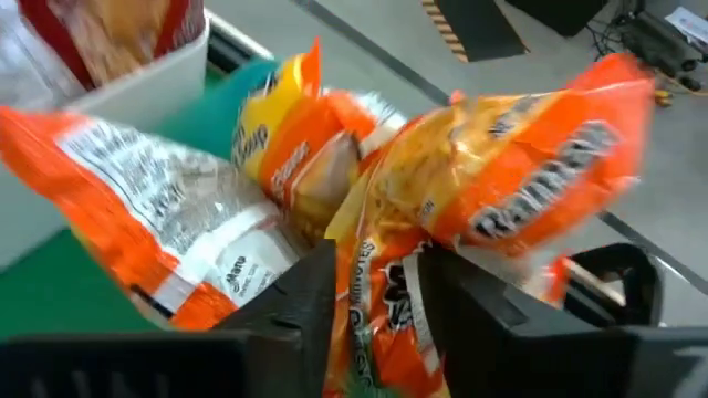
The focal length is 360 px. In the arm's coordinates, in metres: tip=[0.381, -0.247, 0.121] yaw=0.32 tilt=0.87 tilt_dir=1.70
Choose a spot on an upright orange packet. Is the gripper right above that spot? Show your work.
Upright orange packet: at (375, 275)
Where the gripper would land: (386, 260)
Offset right in the image ≈ -0.007 m
Offset up in the image ≈ -0.008 m
Image right, in the arm's axes = (cos(yaw), sin(yaw)) = (cos(0.32), sin(0.32)) = (0.949, 0.315)
Image up, in the arm's axes = (-sin(yaw), cos(yaw)) = (-0.315, 0.949)
Move = offset right × image right + offset up × image up = -0.007 × (0.949, 0.315) + (-0.008) × (-0.315, 0.949) = (-0.004, -0.010) m
Goal = tip + move = (0.381, -0.247) + (-0.004, -0.010) = (0.377, -0.257) m
Length of the move = √((-0.004)² + (-0.010)²) = 0.011 m
Lined up (within 0.02 m)? 0.011 < 0.02, so yes
